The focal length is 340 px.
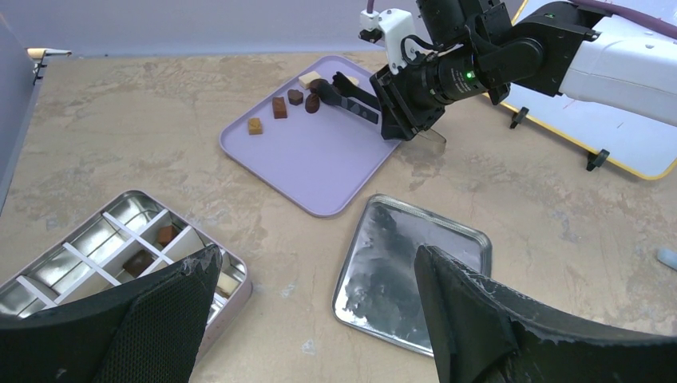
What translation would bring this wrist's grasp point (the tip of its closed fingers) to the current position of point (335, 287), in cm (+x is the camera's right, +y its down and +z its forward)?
(-0.2, 8.9, 27.4)

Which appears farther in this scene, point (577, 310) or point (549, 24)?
point (577, 310)

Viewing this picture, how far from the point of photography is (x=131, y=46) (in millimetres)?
602

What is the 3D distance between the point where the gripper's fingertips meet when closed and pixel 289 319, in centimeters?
27.9

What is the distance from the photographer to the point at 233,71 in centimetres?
60.6

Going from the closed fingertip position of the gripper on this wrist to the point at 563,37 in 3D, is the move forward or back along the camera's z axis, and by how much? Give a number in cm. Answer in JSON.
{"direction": "forward", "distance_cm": 13.3}

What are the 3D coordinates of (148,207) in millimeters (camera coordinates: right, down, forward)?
(-232, 15, 406)

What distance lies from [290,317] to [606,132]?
0.598m

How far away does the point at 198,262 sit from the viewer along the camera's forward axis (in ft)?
0.408

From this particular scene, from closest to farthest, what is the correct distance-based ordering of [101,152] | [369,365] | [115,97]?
[369,365] < [101,152] < [115,97]

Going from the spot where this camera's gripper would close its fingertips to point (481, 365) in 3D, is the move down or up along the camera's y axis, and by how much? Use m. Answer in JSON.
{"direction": "down", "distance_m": 0.022}

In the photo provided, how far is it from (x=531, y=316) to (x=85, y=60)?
0.731 meters

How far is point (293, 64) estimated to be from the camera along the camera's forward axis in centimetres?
63.8

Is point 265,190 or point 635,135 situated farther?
point 635,135

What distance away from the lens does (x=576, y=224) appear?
531 millimetres

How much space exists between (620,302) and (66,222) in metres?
0.734

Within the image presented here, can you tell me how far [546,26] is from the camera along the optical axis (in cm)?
28.5

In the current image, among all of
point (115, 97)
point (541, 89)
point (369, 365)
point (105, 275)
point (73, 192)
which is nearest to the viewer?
point (541, 89)

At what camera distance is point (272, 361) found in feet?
1.210

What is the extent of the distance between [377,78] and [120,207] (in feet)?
1.133

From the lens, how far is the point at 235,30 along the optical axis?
2.036 ft

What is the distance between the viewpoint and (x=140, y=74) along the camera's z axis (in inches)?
22.42

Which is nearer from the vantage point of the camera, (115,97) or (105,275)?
(105,275)

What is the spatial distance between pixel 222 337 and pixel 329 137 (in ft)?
1.059

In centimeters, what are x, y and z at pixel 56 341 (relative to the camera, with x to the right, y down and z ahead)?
(-5.3, 2.7, 6.2)

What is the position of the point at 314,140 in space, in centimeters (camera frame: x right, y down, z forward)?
(-4.6, -8.7, 54.2)

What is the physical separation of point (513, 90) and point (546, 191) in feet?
0.641
